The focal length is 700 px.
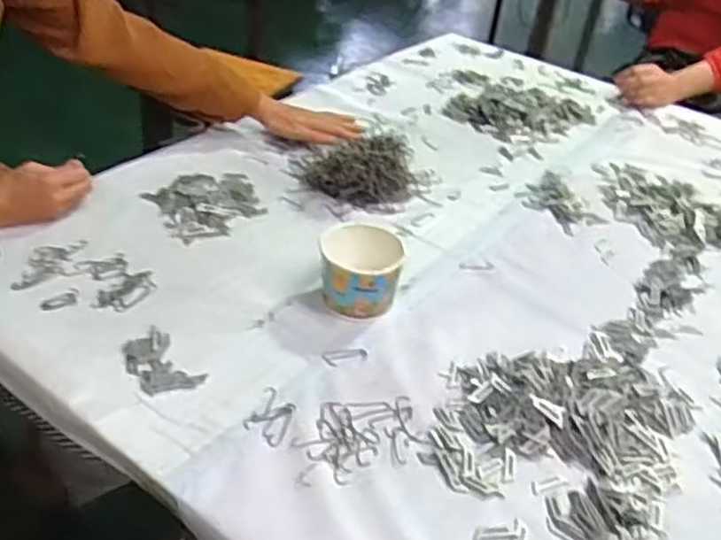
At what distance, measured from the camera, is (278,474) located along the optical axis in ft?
1.936

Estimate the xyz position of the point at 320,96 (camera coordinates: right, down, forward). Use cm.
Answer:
(-7.2, -30.9, 123.6)

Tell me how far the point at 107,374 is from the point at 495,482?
1.219 ft

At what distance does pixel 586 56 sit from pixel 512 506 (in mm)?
2033

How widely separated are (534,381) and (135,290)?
17.18 inches

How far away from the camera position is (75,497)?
3.872 ft

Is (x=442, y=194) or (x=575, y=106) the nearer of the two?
(x=442, y=194)

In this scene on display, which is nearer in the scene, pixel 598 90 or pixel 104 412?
pixel 104 412

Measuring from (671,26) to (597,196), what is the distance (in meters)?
0.656

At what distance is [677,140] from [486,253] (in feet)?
1.782

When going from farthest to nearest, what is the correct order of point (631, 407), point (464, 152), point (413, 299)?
point (464, 152) → point (413, 299) → point (631, 407)

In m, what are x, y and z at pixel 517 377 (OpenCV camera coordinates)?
(0.155, 0.106, 0.688)

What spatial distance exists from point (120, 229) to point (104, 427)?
31.0cm

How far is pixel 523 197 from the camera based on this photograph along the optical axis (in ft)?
3.299

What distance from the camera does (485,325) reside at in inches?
30.68

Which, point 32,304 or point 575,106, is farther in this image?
point 575,106

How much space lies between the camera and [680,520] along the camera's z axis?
593 millimetres

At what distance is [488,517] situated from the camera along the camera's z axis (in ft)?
1.899

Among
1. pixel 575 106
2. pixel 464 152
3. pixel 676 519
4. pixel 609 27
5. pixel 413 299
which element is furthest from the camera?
pixel 609 27

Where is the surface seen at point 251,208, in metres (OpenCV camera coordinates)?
(-0.142, -0.081, 0.914)

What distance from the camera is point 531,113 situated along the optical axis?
1193 mm

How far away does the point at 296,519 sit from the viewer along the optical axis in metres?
0.561

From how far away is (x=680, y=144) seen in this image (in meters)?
1.204
